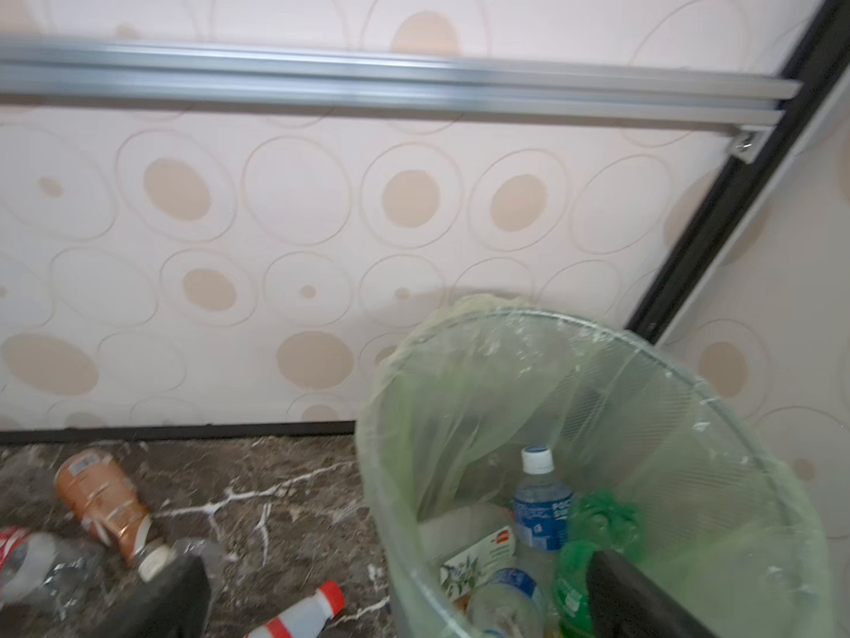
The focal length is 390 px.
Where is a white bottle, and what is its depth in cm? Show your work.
Pixel: (504, 606)
Edge pixels: (476, 589), (544, 619)
Apparent size = √((544 - 476)² + (619 - 589)²) = 74 px
Actual size ≈ 6.2 cm
Depth = focal length · actual size / apparent size = 390 · 6.2 / 74 = 32.7 cm
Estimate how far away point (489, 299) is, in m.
0.343
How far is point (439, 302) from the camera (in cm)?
49.0
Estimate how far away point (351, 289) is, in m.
0.466
